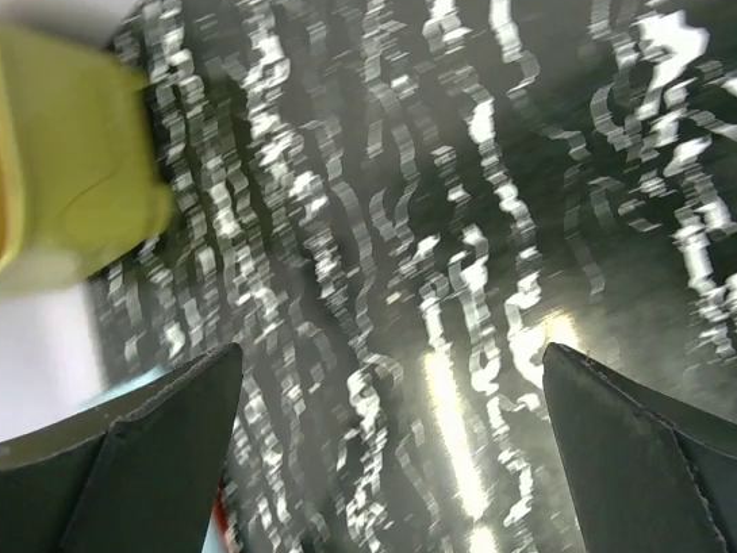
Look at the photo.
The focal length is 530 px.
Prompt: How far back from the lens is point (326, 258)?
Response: 48.9 cm

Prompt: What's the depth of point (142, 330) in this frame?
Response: 73.5 cm

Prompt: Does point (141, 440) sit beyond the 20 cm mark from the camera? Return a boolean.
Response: false

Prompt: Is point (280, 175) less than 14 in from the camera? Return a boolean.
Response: false

